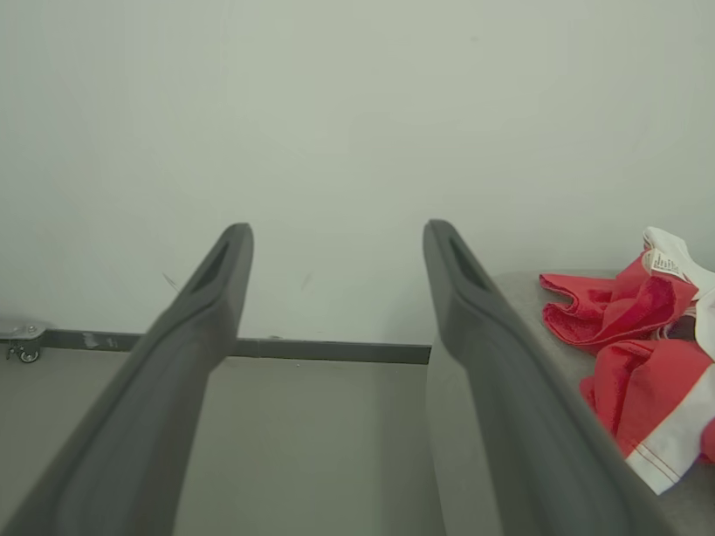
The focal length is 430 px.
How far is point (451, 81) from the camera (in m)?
0.641
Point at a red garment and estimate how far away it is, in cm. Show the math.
Position in the image: (623, 305)
Endpoints: (544, 319), (696, 288)
Apparent size = sqrt((696 - 544)^2 + (319 - 288)^2) = 155 px
True size ≈ 13.5 cm
Distance from the camera = focal length * true size / apparent size = 430 * 13.5 / 155 = 37.5 cm
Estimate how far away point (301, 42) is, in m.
0.641
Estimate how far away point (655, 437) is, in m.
0.285
